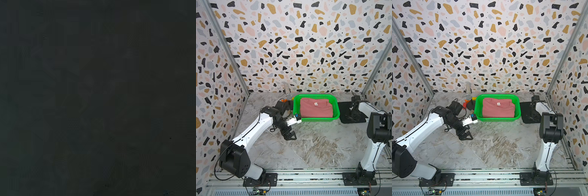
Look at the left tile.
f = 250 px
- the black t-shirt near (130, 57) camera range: 9.0 centimetres
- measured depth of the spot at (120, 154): 9.8 centimetres
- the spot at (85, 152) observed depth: 9.9 centimetres
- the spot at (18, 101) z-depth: 9.7 centimetres
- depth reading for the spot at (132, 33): 8.8 centimetres
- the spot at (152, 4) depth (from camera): 8.6 centimetres
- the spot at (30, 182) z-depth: 10.4 centimetres
